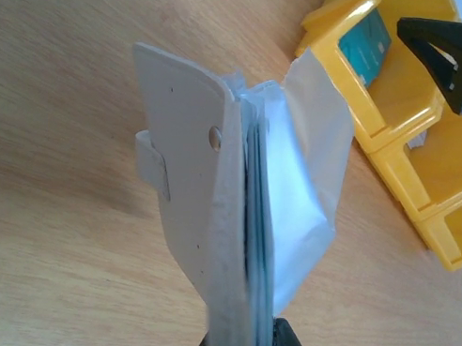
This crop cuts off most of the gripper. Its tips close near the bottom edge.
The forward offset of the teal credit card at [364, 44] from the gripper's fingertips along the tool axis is 0.331 m.
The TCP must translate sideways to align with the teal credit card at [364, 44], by 0.111 m right.
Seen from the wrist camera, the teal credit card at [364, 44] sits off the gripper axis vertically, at 0.060 m up.
